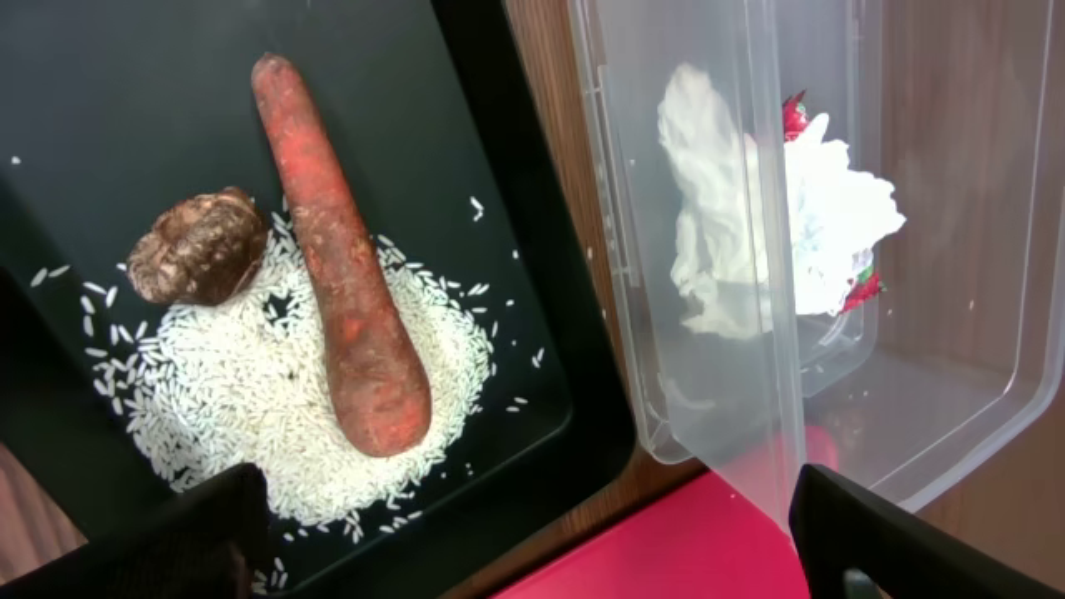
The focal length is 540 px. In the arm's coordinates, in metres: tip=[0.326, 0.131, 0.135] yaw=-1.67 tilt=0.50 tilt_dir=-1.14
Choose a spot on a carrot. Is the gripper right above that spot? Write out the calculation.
Carrot: pixel (378, 381)
Spot straight below the gripper: (397, 333)
Gap right in the picture ≈ -0.008 m
Gap up in the picture ≈ -0.016 m
Picture right, in the arm's axes = (cos(yaw), sin(yaw)) = (cos(-1.67), sin(-1.67)) = (-0.099, -0.995)
Picture up, in the arm's axes = (-sin(yaw), cos(yaw)) = (0.995, -0.099)
Move = gap right × picture right + gap up × picture up = -0.008 × (-0.099, -0.995) + (-0.016) × (0.995, -0.099) = (-0.015, 0.010) m
New position = tip + move = (0.326, 0.131) + (-0.015, 0.010) = (0.311, 0.141) m
Length of the move = √((-0.015)² + 0.010²) = 0.018 m
Lined up (within 0.02 m)? 0.018 < 0.02, so yes
